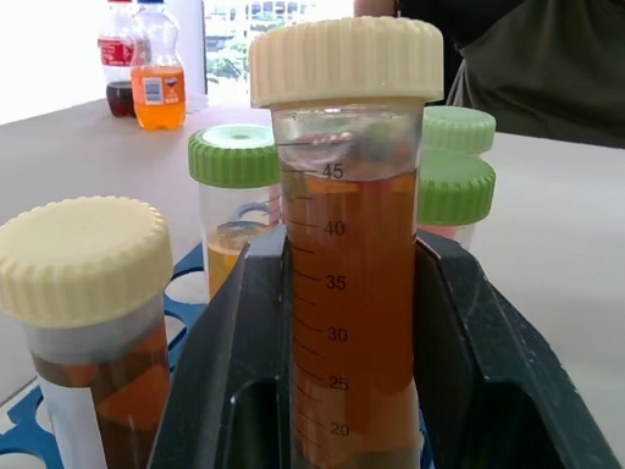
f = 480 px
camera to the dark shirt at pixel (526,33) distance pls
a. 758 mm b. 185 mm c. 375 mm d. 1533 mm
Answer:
a
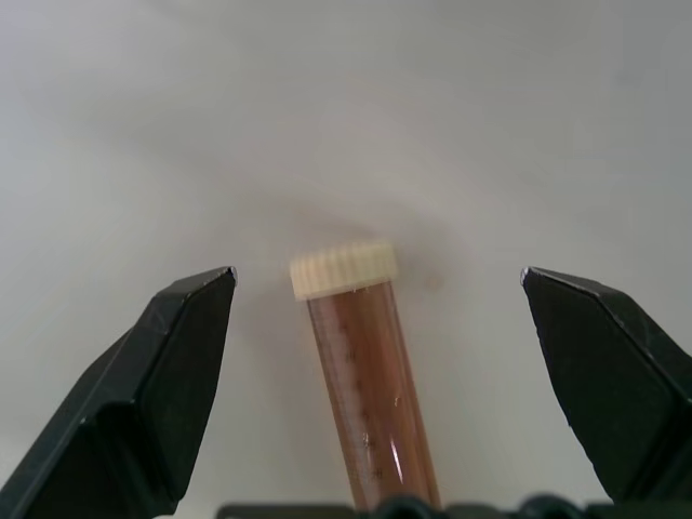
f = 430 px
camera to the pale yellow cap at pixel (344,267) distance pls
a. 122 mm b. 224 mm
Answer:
a
